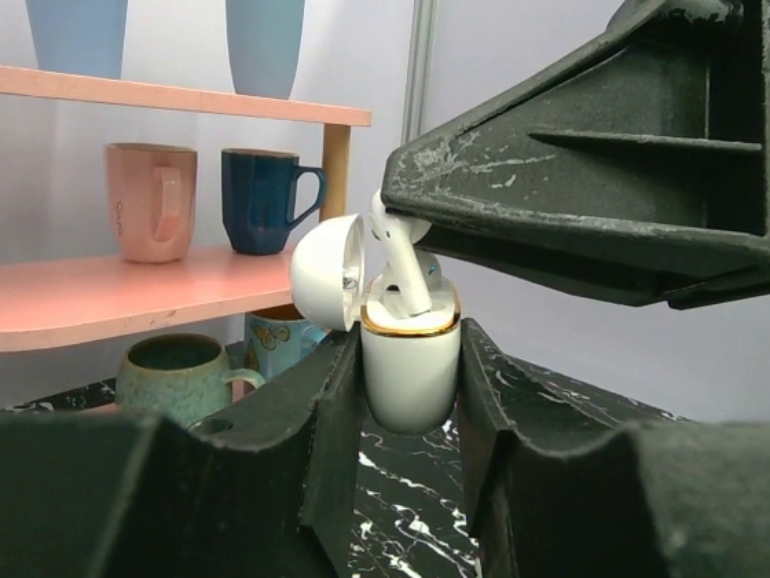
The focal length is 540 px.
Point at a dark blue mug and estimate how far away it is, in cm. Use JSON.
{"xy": [263, 198], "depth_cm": 57.1}
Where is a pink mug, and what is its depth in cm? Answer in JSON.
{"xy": [150, 198], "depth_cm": 48.8}
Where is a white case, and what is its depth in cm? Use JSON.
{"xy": [410, 355], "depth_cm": 11.2}
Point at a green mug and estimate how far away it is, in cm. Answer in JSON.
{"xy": [180, 375], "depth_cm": 48.5}
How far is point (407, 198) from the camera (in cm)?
11.3
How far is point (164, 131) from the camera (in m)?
0.665
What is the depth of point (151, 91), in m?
0.372
